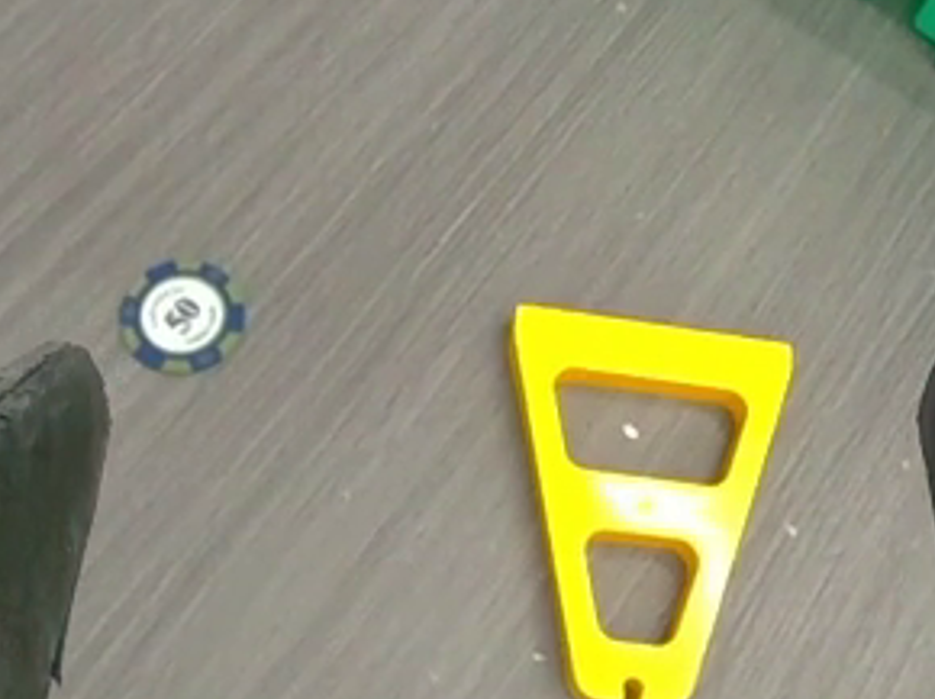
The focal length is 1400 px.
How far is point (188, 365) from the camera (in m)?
0.454
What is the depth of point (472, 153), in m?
0.511
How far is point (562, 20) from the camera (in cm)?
54.4
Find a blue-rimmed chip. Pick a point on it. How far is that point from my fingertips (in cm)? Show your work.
Where the fingertips would meet: at (530, 375), depth ≈ 14.9 cm
Blue-rimmed chip: at (185, 314), depth ≈ 46.2 cm
Forward = object depth - fingertip depth = 46.2 - 14.9 = 31.3 cm
Right of the fingertips ≈ -12.1 cm
Down from the fingertips ≈ 1.9 cm
Distance = √(forward² + right² + down²) = √(31.3² + (-12.1)² + 1.9²) = 33.6 cm
